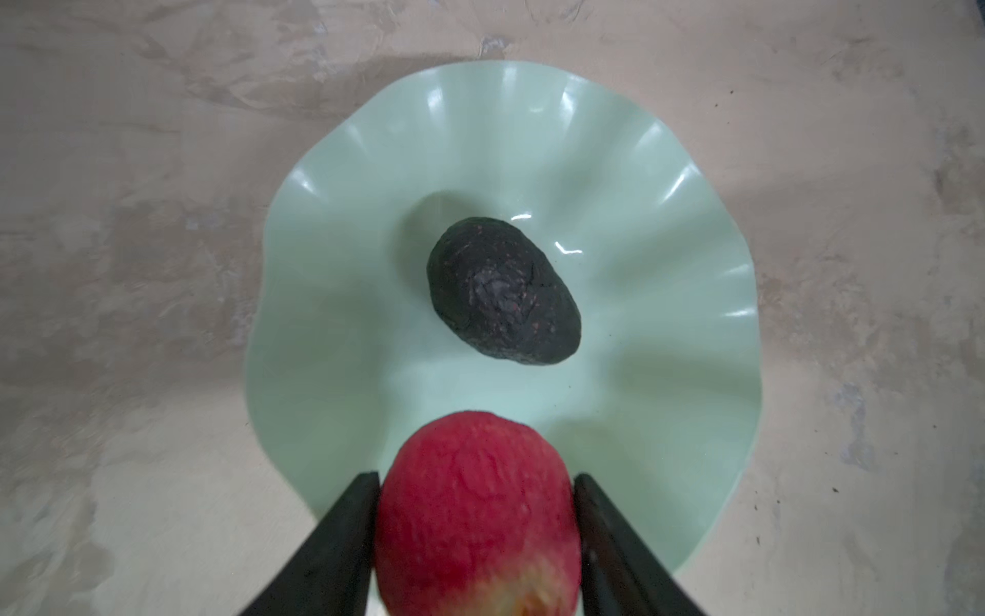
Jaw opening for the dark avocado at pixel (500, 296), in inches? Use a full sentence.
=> Side to side, the width of the dark avocado at pixel (500, 296) is about 2.2 inches.
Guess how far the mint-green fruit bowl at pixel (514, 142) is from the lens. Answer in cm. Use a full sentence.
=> The distance between the lens and the mint-green fruit bowl at pixel (514, 142) is 18.7 centimeters.
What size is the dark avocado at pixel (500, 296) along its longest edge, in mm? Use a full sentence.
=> The longest visible dimension of the dark avocado at pixel (500, 296) is 85 millimeters.
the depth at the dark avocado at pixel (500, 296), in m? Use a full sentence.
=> From where the picture was taken, the dark avocado at pixel (500, 296) is about 0.156 meters away.
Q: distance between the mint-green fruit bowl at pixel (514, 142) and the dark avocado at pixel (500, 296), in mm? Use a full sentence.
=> The mint-green fruit bowl at pixel (514, 142) and the dark avocado at pixel (500, 296) are 84 millimeters apart.
